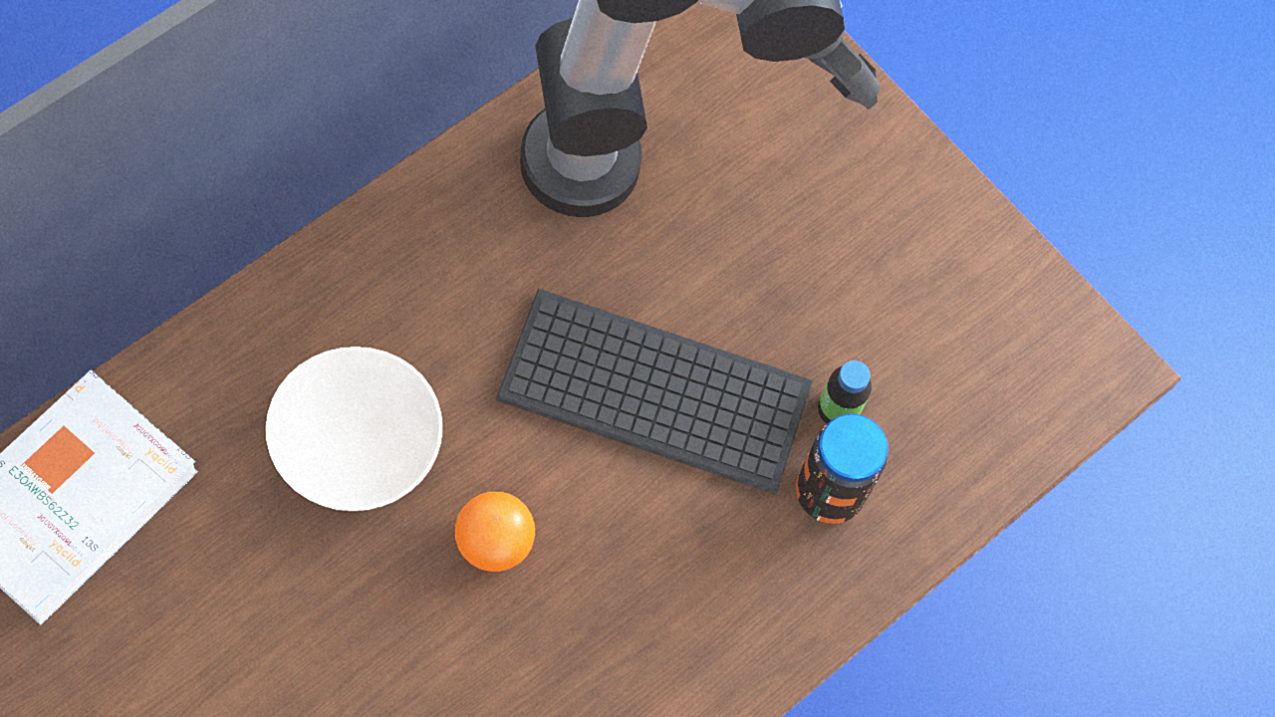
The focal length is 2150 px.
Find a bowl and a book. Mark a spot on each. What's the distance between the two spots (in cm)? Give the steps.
Bowl: at (354, 428), depth ≈ 217.1 cm
Book: at (80, 492), depth ≈ 209.1 cm
Offset across the image ≈ 26.2 cm
Depth offset = 217.1 − 209.1 = 8.0 cm
Total distance = √(offset across the image² + depth offset²) = √(26.2² + 8.0²) = 27.4 cm
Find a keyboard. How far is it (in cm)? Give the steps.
Location: (655, 390)
Edge pixels: (517, 344), (794, 437)
Span in the image = √((794 − 517)² + (437 − 344)²) = 292 px
Real span ≈ 29.9 cm
Depth = focal length × real span ÷ span in the image = 2150 × 29.9 ÷ 292 = 220.2 cm
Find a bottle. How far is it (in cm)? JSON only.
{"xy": [845, 391], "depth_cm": 215.6}
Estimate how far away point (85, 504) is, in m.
2.09
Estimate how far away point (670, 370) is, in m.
2.22
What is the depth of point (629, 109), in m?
2.11
